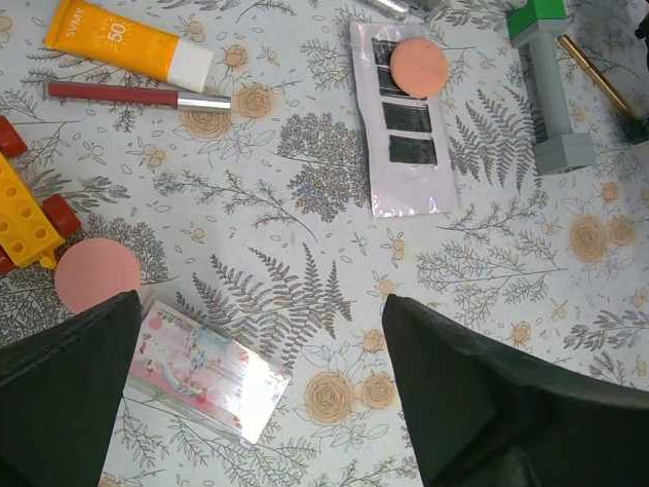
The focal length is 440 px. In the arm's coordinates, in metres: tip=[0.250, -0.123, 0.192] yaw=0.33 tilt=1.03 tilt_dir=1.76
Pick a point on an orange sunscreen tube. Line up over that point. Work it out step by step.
Orange sunscreen tube: at (90, 33)
Where the gripper would land: (206, 311)
Error right in the picture ≈ -0.089 m
Error up in the picture ≈ 0.195 m
Picture right, in the arm's axes = (cos(yaw), sin(yaw)) = (cos(0.33), sin(0.33)) = (0.946, 0.324)
Picture up, in the arm's axes = (-sin(yaw), cos(yaw)) = (-0.324, 0.946)
Move = error right × picture right + error up × picture up = -0.089 × (0.946, 0.324) + 0.195 × (-0.324, 0.946) = (-0.147, 0.156) m
Target = tip + move = (0.250, -0.123) + (-0.147, 0.156) = (0.103, 0.033) m
Length of the move = √((-0.147)² + 0.156²) = 0.214 m
Lined up already (within 0.02 m)? 0.214 ≥ 0.02, so no
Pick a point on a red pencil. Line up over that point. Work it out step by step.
Red pencil: at (187, 102)
Where the gripper would land: (206, 311)
Error right in the picture ≈ -0.020 m
Error up in the picture ≈ 0.153 m
Picture right, in the arm's axes = (cos(yaw), sin(yaw)) = (cos(0.33), sin(0.33)) = (0.946, 0.324)
Picture up, in the arm's axes = (-sin(yaw), cos(yaw)) = (-0.324, 0.946)
Move = error right × picture right + error up × picture up = -0.020 × (0.946, 0.324) + 0.153 × (-0.324, 0.946) = (-0.068, 0.138) m
Target = tip + move = (0.250, -0.123) + (-0.068, 0.138) = (0.182, 0.015) m
Length of the move = √((-0.068)² + 0.138²) = 0.154 m
Lined up already (within 0.02 m)? 0.154 ≥ 0.02, so no
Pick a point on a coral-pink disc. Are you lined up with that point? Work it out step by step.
Coral-pink disc: at (100, 267)
Where the gripper would land: (206, 311)
Error right in the picture ≈ -0.074 m
Error up in the picture ≈ 0.028 m
Picture right, in the arm's axes = (cos(yaw), sin(yaw)) = (cos(0.33), sin(0.33)) = (0.946, 0.324)
Picture up, in the arm's axes = (-sin(yaw), cos(yaw)) = (-0.324, 0.946)
Move = error right × picture right + error up × picture up = -0.074 × (0.946, 0.324) + 0.028 × (-0.324, 0.946) = (-0.079, 0.003) m
Target = tip + move = (0.250, -0.123) + (-0.079, 0.003) = (0.171, -0.120) m
Length of the move = √((-0.079)² + 0.003²) = 0.079 m
Lined up (within 0.02 m)? 0.079 ≥ 0.02, so no
